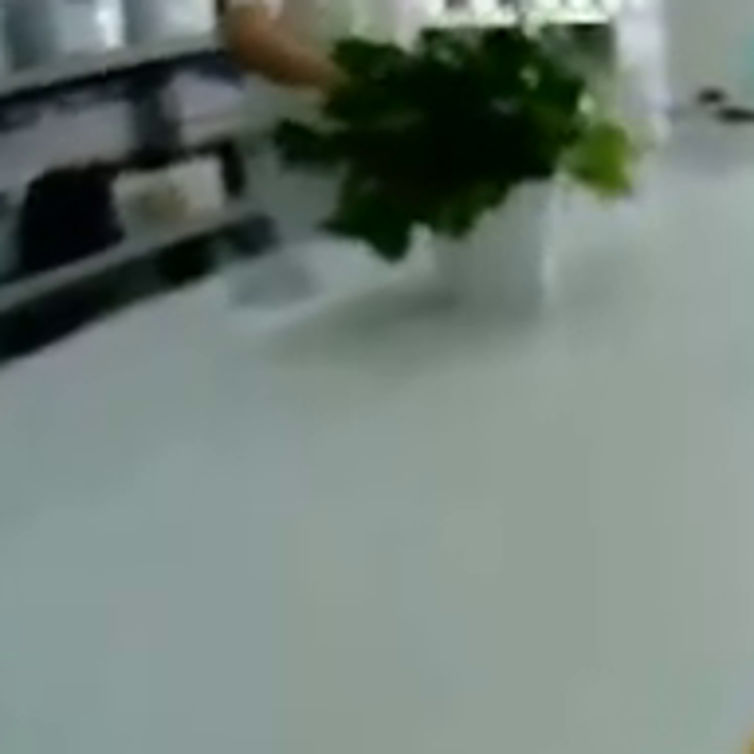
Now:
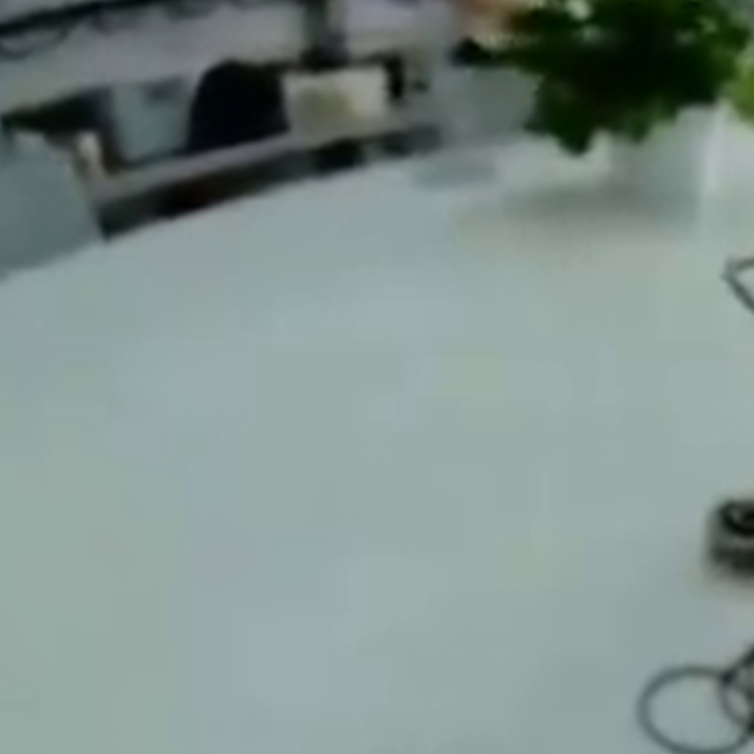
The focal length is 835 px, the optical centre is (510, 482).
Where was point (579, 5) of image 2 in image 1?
[382, 85]
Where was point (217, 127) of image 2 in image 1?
[48, 244]
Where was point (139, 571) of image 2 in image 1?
out of view
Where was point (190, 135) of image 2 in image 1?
[21, 256]
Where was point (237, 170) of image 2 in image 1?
[76, 288]
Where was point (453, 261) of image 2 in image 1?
[255, 421]
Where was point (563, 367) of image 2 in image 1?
[370, 596]
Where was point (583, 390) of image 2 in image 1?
[394, 636]
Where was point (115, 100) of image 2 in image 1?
out of view
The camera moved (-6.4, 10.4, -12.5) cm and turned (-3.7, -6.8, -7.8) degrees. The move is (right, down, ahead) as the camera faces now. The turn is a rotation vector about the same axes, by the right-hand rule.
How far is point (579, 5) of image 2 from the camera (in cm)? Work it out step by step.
Same point in image 1: (382, 85)
Lens distortion: too large to triangulate
Estimated depth ~ 95.6 cm
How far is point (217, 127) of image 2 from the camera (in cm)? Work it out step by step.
Same point in image 1: (48, 244)
Lens distortion: too large to triangulate
Estimated depth ~ 218.1 cm
